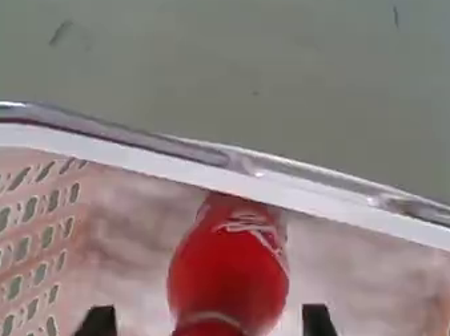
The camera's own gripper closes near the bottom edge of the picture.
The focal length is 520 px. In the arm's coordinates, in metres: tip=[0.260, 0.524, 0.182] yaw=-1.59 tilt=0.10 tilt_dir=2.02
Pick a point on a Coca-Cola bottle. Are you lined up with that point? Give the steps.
Coca-Cola bottle: pixel (220, 299)
Where the gripper would land: (216, 311)
Offset right in the picture ≈ -0.001 m
Offset up in the picture ≈ -0.004 m
Picture right, in the arm's axes = (cos(yaw), sin(yaw)) = (cos(-1.59), sin(-1.59)) = (-0.019, -1.000)
Picture up, in the arm's axes = (-sin(yaw), cos(yaw)) = (1.000, -0.019)
Move = offset right × picture right + offset up × picture up = -0.001 × (-0.019, -1.000) + (-0.004) × (1.000, -0.019) = (-0.004, 0.001) m
New position = tip + move = (0.260, 0.524) + (-0.004, 0.001) = (0.256, 0.525) m
Distance to move = √((-0.004)² + 0.001²) = 0.004 m
Lined up (within 0.02 m)? 0.004 < 0.02, so yes
